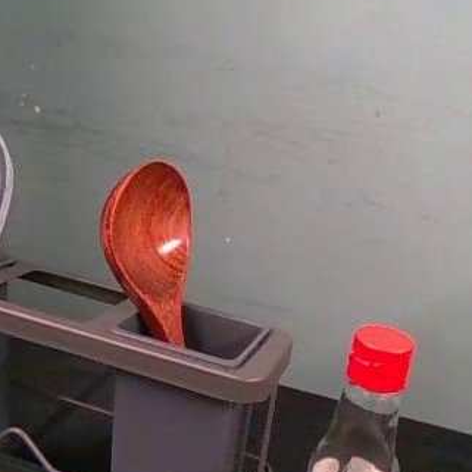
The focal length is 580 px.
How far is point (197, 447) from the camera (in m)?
0.26
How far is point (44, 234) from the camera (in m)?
0.94
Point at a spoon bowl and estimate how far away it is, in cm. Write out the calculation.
Location: (144, 227)
Edges: (144, 165), (144, 321)
Span in the image = 321 - 165 = 156 px
True span ≈ 7.3 cm
Depth = focal length · true span / span in the image = 580 · 7.3 / 156 = 27.1 cm
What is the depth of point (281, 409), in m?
0.52
